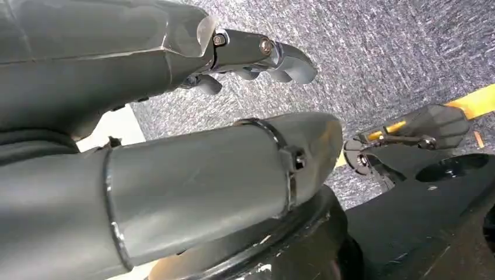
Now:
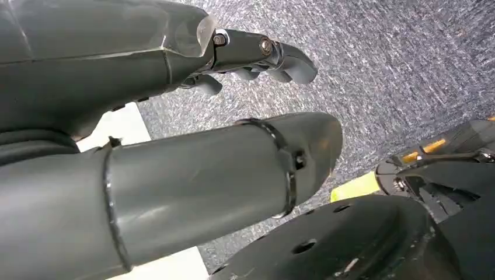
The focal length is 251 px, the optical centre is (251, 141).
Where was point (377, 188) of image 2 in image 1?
[345, 163]
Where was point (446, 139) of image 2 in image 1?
[406, 120]
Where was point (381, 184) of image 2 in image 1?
[348, 159]
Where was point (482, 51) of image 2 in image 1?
[446, 40]
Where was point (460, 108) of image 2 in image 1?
[421, 92]
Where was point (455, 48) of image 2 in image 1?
[423, 35]
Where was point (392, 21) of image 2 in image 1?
[370, 2]
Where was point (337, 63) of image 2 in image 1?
[316, 41]
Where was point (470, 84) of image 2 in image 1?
[432, 71]
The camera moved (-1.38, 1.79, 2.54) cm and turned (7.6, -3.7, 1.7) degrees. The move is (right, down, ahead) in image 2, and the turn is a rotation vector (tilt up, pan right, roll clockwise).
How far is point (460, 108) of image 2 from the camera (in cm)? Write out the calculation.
Match in image 1: (421, 92)
Lens distortion: small
With the camera's turn undone = (421, 92) rotated by (-7.6, 3.7, -1.7) degrees = (441, 119)
Disparity in x = 441 - 460 = -19 px
Pixels from centre = 441 - 251 = 190 px
Depth = (focal length · move right - pixels from centre · move ahead) / disparity = (251 · (-1.38) - 190 · 2.54) / (-19) = (-346.38 - 482.6) / (-19) = -828.98 / (-19) = 43.6 cm
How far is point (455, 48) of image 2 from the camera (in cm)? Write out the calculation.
Match in image 1: (423, 35)
Lens distortion: small
With the camera's turn undone = (423, 35) rotated by (-7.6, 3.7, -1.7) degrees = (436, 63)
Disparity in x = 436 - 455 = -19 px
Pixels from centre = 436 - 251 = 185 px
Depth = (focal length · move right - pixels from centre · move ahead) / disparity = (251 · (-1.38) - 185 · 2.54) / (-19) = (-346.38 - 469.9) / (-19) = -816.28 / (-19) = 43.0 cm
